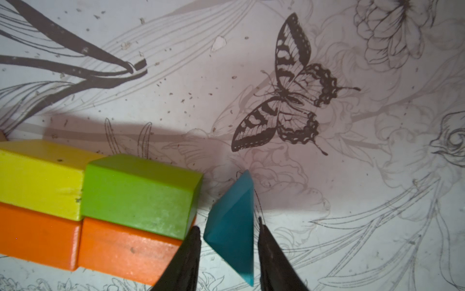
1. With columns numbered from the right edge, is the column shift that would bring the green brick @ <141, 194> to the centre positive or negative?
negative
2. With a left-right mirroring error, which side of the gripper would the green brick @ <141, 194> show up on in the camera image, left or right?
right
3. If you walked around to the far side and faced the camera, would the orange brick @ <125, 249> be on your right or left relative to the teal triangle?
right
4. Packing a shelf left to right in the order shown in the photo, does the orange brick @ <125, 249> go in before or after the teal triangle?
before
